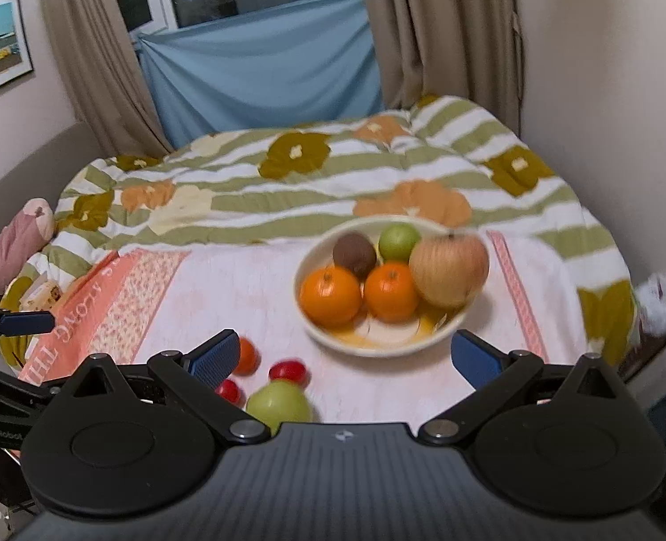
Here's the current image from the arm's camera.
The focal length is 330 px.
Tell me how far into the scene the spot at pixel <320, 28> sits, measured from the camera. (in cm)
117.3 cm.

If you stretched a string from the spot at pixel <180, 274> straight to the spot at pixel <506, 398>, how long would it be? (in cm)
47.1 cm

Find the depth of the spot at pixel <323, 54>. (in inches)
It's 49.6 in away.

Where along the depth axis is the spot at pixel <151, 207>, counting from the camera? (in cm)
Its depth is about 100.0 cm.

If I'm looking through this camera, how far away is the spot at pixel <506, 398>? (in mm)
Depth: 65 mm.

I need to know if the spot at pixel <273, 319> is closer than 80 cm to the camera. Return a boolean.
True

